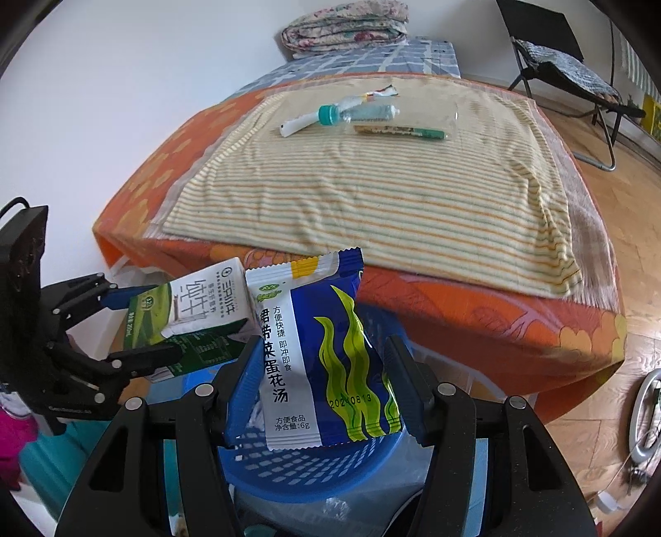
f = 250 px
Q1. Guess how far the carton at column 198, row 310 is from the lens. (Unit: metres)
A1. approx. 0.154 m

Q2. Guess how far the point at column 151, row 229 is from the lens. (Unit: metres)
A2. approx. 0.349 m

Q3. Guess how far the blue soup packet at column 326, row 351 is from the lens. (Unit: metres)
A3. approx. 0.110 m

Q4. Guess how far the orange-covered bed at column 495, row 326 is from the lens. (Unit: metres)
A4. approx. 0.157 m

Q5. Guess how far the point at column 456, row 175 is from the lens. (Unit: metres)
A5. approx. 0.229 m

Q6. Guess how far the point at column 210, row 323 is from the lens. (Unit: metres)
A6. approx. 0.147 m

